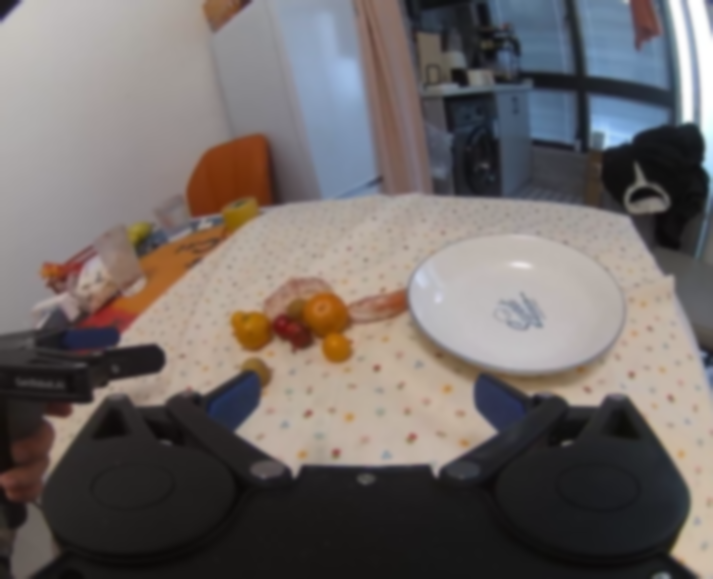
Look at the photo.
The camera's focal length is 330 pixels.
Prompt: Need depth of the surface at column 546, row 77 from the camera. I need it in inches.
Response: That's 76.6 inches.

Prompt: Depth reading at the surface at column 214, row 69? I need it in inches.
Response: Around 44.2 inches.

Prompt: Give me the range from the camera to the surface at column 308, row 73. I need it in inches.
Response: Close to 36.7 inches.

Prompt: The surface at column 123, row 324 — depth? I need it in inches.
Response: Roughly 17.2 inches.

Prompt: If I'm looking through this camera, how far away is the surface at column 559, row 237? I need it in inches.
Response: The camera is 15.9 inches from the surface at column 559, row 237.

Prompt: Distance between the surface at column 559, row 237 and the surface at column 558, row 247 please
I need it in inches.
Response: The distance is about 4.1 inches.

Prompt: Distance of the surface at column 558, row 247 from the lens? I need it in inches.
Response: The camera is 12.7 inches from the surface at column 558, row 247.

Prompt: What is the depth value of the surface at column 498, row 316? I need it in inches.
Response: I'd estimate 11.8 inches.

